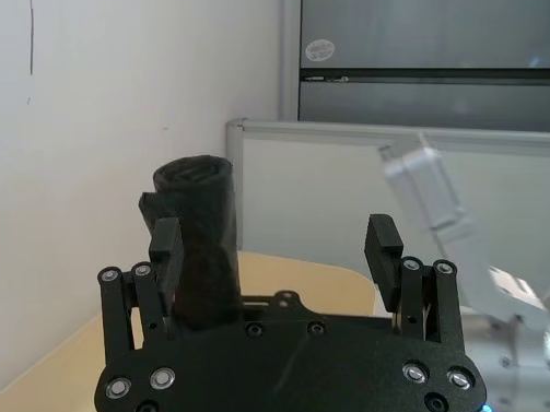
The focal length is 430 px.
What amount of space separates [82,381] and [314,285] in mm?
283

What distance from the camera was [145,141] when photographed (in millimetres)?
558

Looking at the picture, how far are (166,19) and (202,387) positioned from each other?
56.9 centimetres

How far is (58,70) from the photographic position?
0.412 m

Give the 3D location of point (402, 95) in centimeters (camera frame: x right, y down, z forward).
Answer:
(30.5, -26.4, 103.0)

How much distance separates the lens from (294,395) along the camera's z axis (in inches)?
3.75

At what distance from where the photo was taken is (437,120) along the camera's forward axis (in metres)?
1.027

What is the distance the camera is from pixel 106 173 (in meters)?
0.495

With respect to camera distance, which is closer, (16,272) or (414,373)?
(414,373)

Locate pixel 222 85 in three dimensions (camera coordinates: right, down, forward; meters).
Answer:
(-0.090, -0.207, 0.737)

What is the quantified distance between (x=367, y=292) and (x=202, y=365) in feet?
1.457

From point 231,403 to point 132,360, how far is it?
28 millimetres

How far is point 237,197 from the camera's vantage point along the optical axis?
81.5cm

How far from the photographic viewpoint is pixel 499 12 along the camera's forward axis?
0.926m

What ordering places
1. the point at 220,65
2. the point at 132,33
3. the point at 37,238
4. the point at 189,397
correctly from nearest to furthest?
the point at 189,397 < the point at 37,238 < the point at 132,33 < the point at 220,65

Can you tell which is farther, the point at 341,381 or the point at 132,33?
the point at 132,33

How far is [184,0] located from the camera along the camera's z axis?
1.972 feet

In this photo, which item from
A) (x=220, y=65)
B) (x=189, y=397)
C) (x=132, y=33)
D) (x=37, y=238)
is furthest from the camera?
(x=220, y=65)

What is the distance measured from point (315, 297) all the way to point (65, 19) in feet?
1.370

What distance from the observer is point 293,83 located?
3.371ft

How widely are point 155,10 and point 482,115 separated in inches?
30.65

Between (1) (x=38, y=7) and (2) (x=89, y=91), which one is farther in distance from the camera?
(2) (x=89, y=91)

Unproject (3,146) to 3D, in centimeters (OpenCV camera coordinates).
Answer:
(-23.7, -5.2, 36.7)
